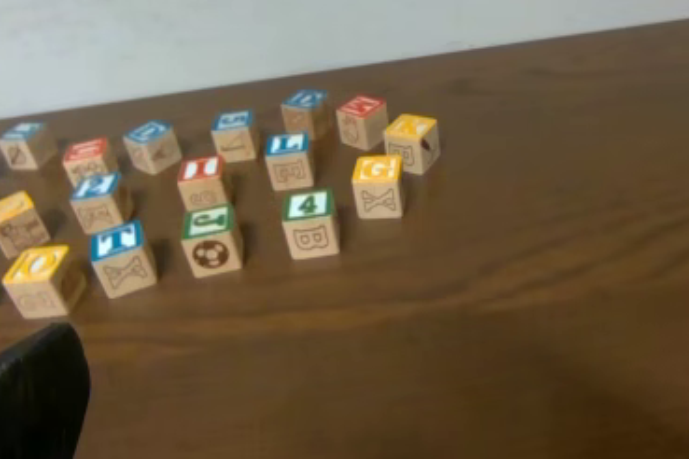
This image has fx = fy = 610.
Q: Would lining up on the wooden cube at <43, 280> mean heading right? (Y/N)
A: N
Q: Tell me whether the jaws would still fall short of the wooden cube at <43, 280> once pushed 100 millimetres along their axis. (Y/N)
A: Y
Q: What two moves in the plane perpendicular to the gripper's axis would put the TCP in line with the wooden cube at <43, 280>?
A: left 192 millimetres; down 136 millimetres
